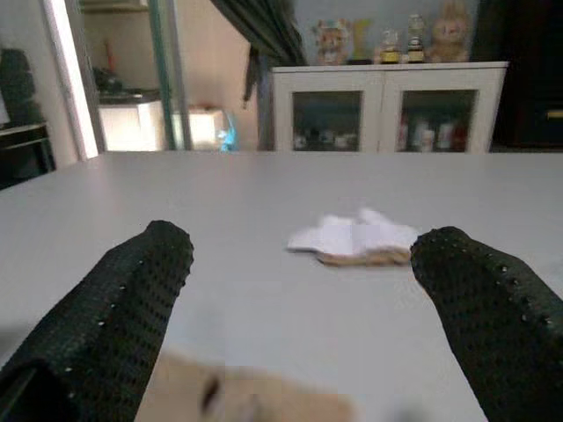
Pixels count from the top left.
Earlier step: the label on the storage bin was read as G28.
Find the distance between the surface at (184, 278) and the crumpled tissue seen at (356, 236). about 26.7 cm
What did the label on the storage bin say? The storage bin's label said G28.
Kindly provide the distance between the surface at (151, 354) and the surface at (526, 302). about 7.6 cm
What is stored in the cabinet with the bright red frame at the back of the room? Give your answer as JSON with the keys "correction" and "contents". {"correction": "The cabinet's frame is white, not bright red.", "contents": "Several small items behind the glass, too blurry to name for sure"}
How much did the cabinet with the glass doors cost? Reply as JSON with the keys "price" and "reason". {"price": null, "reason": "The photo can't show what the cabinet cost."}
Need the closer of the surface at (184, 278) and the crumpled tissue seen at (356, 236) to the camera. the surface at (184, 278)
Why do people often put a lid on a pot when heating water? A lid keeps heat and steam in, so the water boils sooner.
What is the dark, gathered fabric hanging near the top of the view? A curtain
